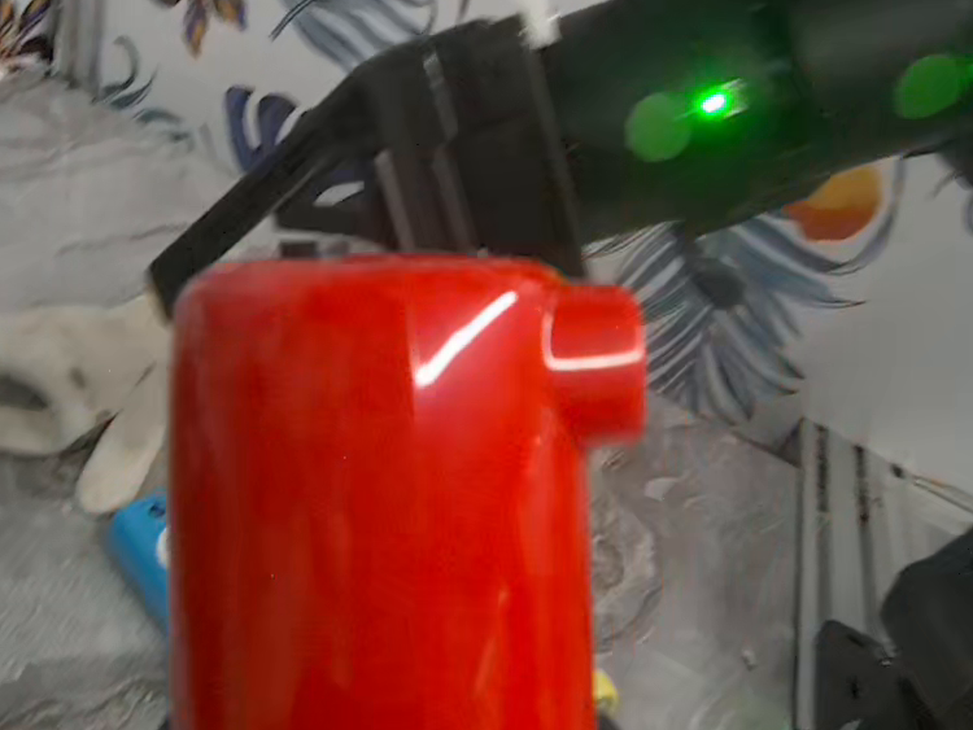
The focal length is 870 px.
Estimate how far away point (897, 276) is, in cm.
62.2
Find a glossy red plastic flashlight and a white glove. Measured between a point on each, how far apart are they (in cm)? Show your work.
Glossy red plastic flashlight: pixel (393, 393), depth ≈ 6.2 cm
White glove: pixel (82, 355), depth ≈ 48.8 cm
Difference in the image plane ≈ 18.0 cm
Depth difference = 48.8 − 6.2 = 42.6 cm
Straight-line distance = √(difference in the image plane² + depth difference²) = √(18.0² + 42.6²) = 46.2 cm
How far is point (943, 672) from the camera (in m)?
0.361
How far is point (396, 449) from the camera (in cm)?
6.1
